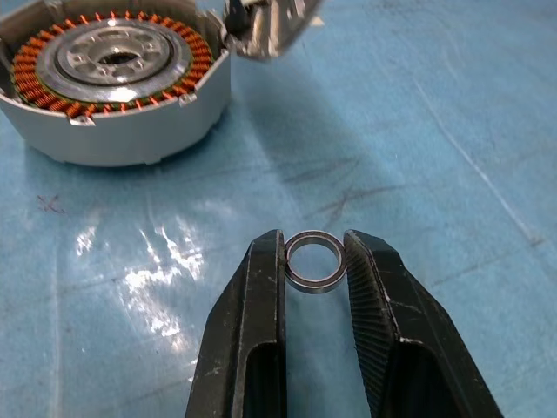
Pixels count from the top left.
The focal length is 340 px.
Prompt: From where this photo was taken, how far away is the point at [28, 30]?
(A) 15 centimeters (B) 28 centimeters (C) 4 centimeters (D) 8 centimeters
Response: A

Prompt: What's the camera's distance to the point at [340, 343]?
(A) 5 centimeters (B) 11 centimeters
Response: B

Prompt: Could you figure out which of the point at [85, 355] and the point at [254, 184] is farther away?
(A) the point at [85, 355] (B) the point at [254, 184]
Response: B

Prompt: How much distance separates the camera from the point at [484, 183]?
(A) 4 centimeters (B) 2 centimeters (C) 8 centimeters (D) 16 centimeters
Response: D

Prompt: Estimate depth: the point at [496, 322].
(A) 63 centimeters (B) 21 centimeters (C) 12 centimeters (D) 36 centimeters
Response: C

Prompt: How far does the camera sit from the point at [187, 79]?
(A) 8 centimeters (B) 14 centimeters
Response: B

